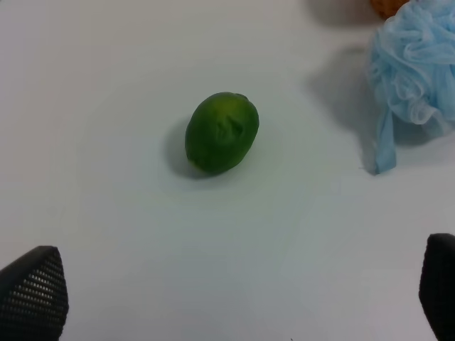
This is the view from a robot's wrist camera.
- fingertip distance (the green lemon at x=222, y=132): 0.181 meters
